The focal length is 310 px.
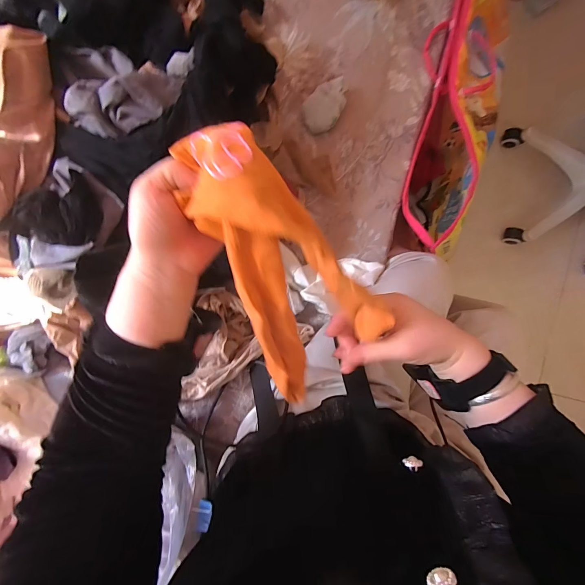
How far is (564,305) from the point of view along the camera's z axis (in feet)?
3.41

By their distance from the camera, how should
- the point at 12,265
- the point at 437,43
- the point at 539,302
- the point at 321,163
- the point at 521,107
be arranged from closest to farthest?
the point at 12,265 < the point at 321,163 < the point at 437,43 < the point at 539,302 < the point at 521,107

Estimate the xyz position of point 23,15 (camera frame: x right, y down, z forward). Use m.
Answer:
(-0.283, -0.292, 0.326)

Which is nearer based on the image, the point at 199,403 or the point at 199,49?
the point at 199,49

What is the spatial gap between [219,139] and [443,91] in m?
0.54

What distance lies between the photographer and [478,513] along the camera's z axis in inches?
7.59

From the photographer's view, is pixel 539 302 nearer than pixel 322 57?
No

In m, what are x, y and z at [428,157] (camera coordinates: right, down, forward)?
(0.372, -0.368, 0.844)

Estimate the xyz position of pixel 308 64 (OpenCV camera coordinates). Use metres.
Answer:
(0.027, -0.376, 0.509)

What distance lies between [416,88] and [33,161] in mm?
590

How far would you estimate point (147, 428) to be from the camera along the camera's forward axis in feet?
0.84

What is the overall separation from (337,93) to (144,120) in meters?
0.30

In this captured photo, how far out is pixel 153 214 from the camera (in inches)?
8.93

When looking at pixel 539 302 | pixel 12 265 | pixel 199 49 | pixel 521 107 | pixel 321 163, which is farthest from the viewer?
pixel 521 107

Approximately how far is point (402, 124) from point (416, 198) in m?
0.37

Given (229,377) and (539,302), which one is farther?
(539,302)

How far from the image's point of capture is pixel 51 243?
350 millimetres

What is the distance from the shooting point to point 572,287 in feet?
3.37

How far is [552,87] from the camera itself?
120.6cm

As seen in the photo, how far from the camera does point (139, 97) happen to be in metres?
0.33

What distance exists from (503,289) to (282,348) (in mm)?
1026

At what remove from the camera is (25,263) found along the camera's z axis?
37.3 cm

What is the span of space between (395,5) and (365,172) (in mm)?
287
